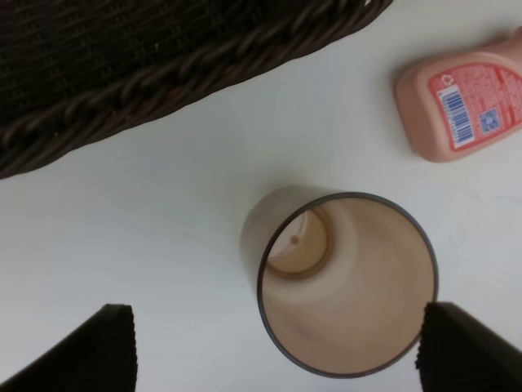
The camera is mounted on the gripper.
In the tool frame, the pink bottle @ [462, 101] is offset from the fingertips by 9.7 centimeters right, 2.2 centimeters up and 14.9 centimeters forward.
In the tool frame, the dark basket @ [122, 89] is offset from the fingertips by 4.9 centimeters left, 4.6 centimeters up and 5.9 centimeters forward.
